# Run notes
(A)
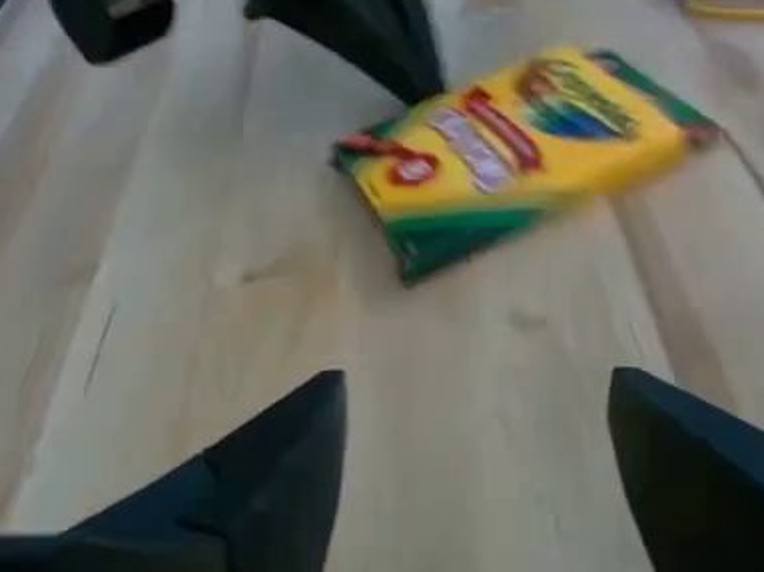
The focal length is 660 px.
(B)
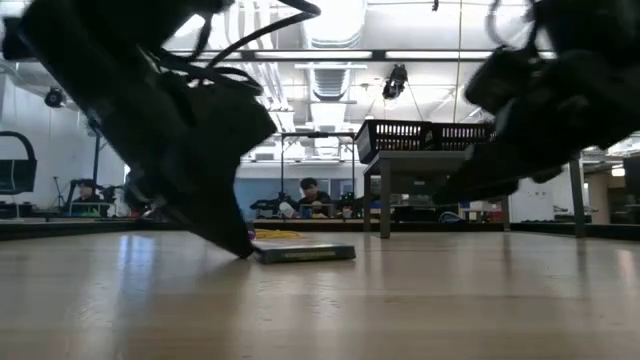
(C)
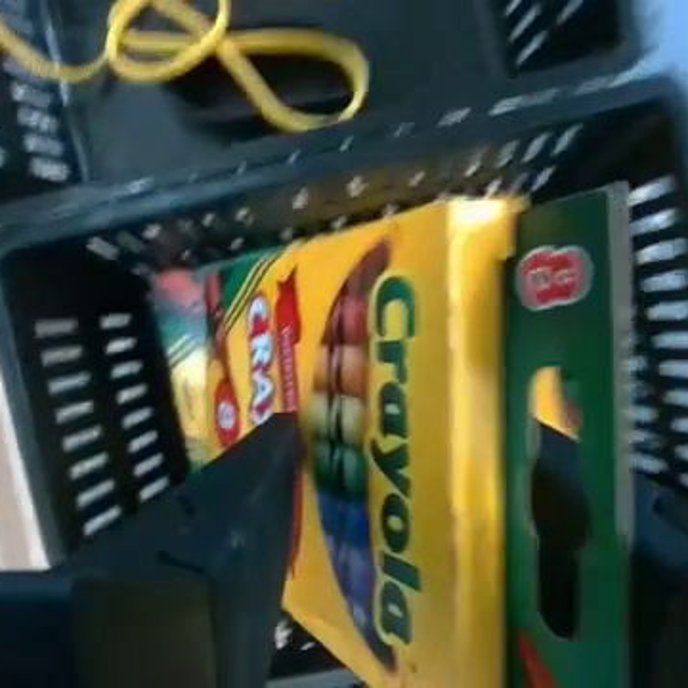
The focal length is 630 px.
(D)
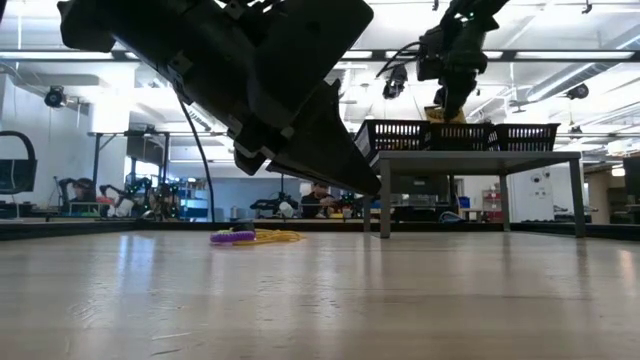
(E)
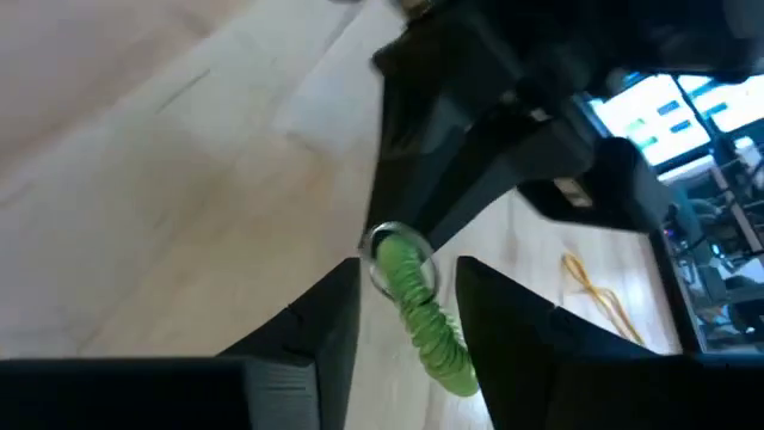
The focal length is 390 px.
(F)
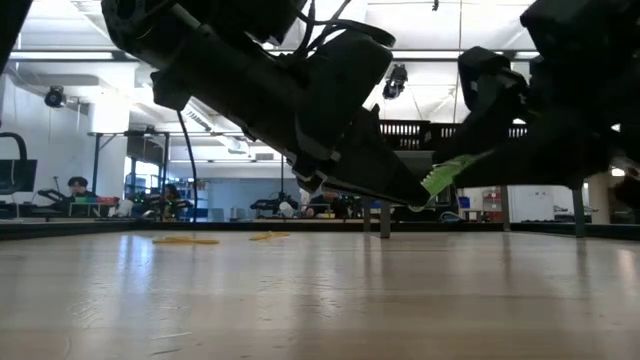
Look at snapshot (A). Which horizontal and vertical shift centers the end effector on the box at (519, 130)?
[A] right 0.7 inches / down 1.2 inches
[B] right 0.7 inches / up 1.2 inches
B
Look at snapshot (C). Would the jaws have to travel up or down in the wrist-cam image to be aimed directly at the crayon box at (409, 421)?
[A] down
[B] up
B
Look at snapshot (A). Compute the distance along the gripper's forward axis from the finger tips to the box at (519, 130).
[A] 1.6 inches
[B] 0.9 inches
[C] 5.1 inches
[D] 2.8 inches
C
